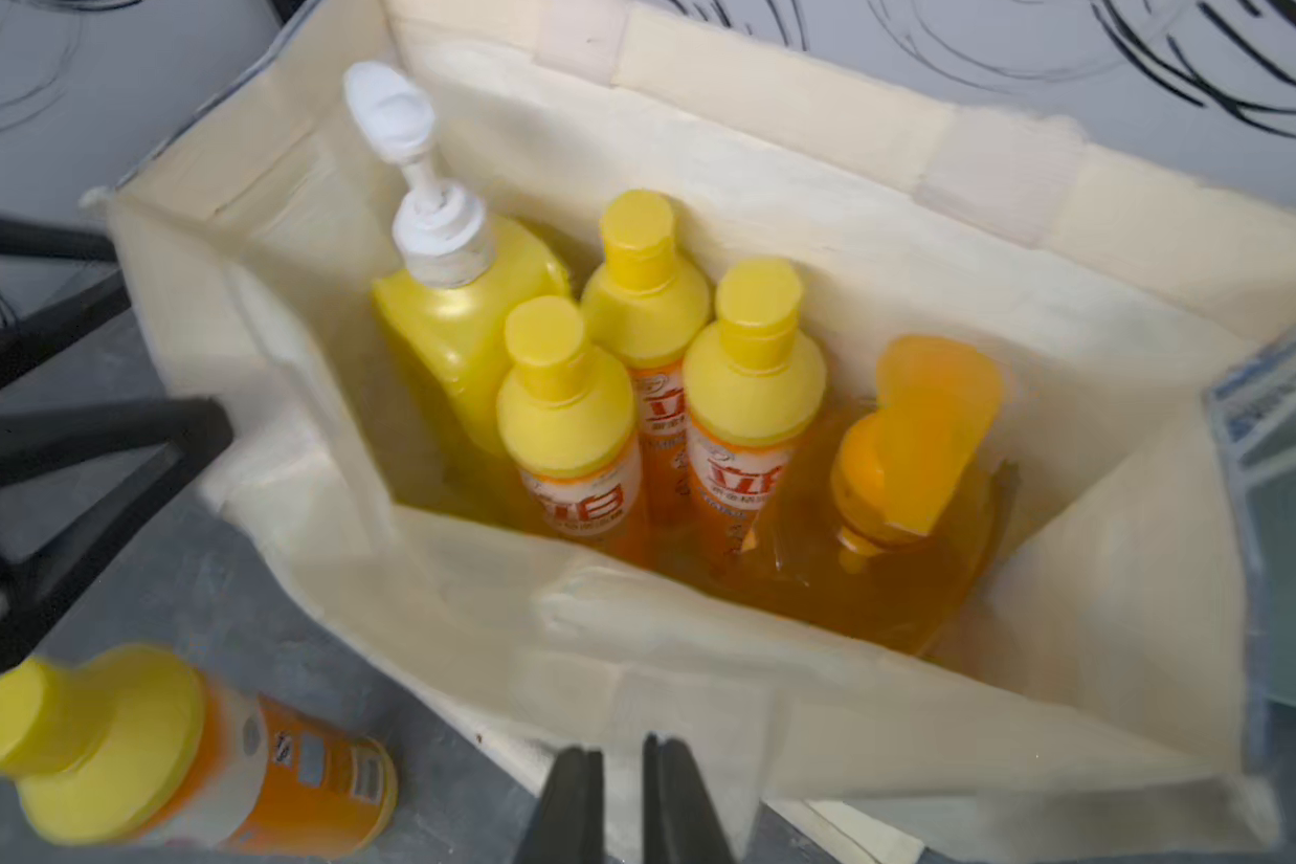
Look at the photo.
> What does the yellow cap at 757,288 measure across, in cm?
2.6 centimetres, roughly.
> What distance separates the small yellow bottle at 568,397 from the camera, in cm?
Close to 24.5 centimetres.
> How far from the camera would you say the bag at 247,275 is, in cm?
Looks like 25.9 centimetres.
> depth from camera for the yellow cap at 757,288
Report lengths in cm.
Close to 23.5 centimetres.
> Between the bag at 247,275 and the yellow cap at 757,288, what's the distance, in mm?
185 millimetres or so.
